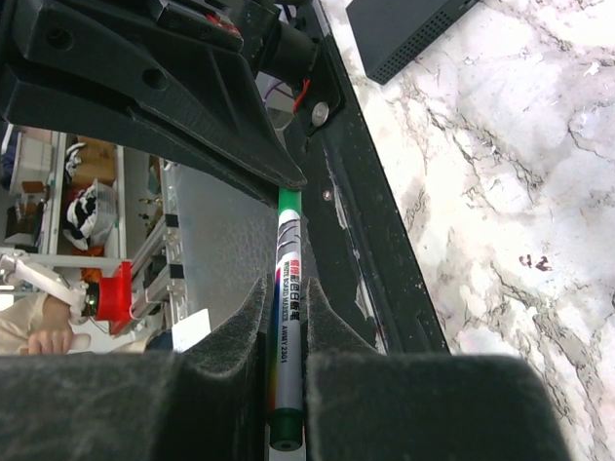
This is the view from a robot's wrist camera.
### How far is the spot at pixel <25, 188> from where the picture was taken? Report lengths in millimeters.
~1896 mm.

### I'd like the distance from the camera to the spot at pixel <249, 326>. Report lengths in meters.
~0.094 m.

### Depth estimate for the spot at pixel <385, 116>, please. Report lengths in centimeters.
~38.4 cm.

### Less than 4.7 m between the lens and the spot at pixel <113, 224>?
Yes.

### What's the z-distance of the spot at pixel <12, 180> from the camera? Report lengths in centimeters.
~187.8 cm.

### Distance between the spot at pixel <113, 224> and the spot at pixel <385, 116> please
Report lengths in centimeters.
~202.1 cm.

